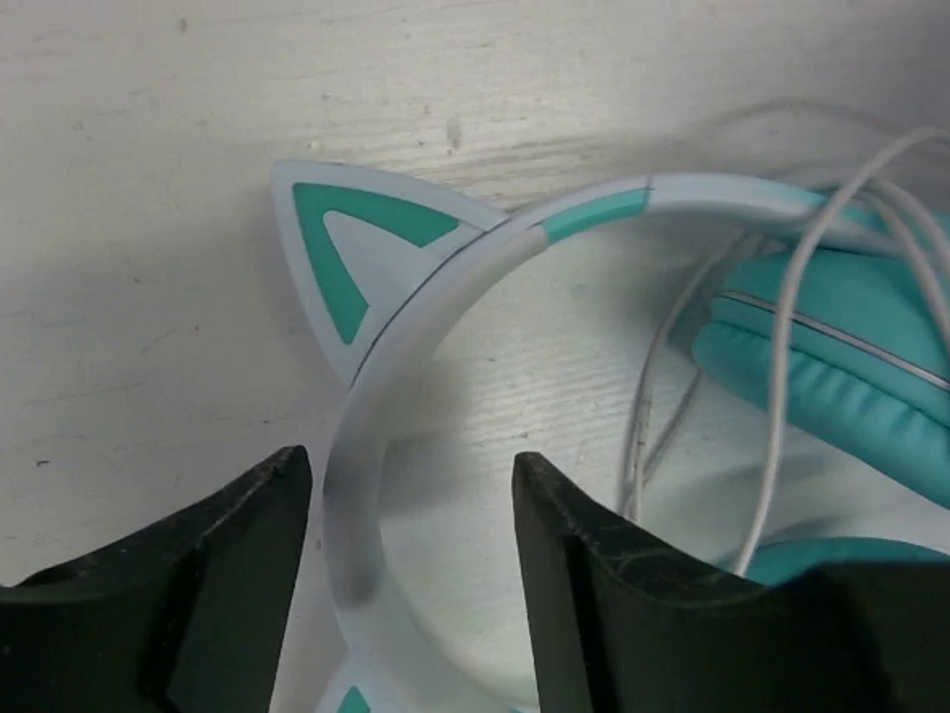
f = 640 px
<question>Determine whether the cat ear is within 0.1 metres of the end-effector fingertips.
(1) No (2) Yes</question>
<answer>2</answer>
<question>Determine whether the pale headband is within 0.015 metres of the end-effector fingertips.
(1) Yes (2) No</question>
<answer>2</answer>
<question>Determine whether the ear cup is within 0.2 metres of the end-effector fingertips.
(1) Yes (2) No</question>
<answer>1</answer>
